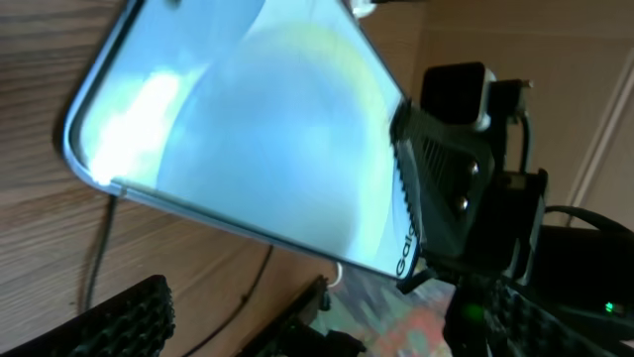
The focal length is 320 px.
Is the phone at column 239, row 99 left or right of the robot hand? left
